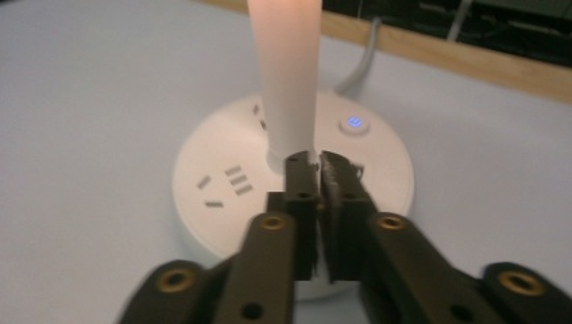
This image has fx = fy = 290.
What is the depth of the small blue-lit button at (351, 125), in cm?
16.0
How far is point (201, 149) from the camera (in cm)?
15.1
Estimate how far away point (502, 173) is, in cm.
17.3
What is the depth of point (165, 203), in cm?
16.5
